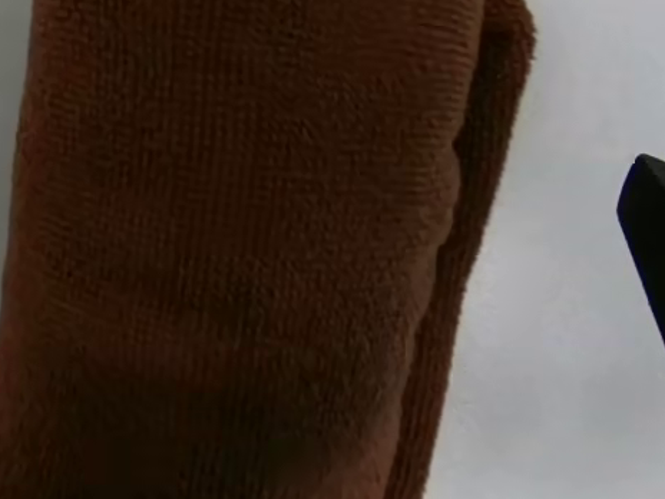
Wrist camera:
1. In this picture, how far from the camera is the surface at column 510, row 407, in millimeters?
196 mm
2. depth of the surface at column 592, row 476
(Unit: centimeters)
20.2 cm
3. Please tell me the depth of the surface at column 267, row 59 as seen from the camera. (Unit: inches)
4.5 in
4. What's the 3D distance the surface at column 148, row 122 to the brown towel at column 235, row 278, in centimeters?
2.3 cm
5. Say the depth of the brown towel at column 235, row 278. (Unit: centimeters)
12.0 cm
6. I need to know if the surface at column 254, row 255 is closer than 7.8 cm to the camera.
no
